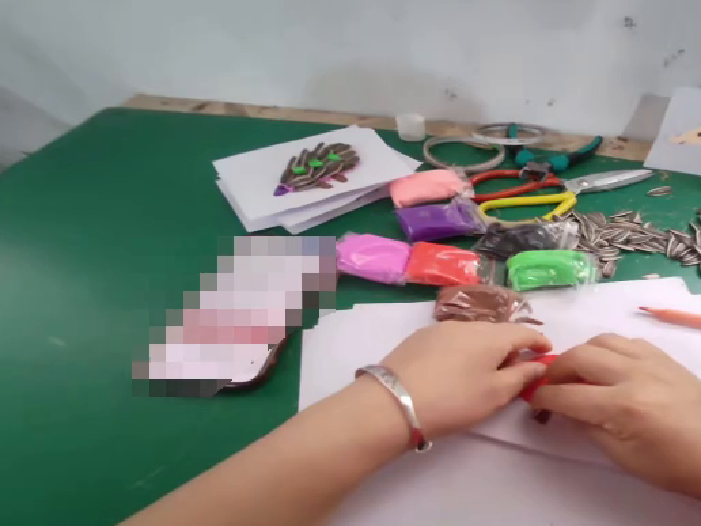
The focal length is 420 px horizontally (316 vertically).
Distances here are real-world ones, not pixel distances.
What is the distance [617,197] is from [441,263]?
22.1 cm

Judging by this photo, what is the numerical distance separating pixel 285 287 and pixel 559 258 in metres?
0.212

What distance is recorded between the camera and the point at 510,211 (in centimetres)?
38.8

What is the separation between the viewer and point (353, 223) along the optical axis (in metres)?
0.410

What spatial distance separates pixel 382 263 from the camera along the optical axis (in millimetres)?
338

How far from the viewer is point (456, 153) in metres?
0.480

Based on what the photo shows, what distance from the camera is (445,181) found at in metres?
0.412

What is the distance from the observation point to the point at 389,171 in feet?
1.364

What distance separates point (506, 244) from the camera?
13.34 inches

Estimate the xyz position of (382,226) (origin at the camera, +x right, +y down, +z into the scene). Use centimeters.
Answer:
(2.9, -4.4, 40.2)

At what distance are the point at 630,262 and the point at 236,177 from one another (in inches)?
14.17

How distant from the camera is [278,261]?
0.364m

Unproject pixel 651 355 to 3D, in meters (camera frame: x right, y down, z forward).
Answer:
(0.158, 0.067, 0.189)

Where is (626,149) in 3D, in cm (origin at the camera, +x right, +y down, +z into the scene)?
(31.5, -18.7, 43.7)

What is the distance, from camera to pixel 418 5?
1.389 feet

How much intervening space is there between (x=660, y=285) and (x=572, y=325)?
0.095 metres
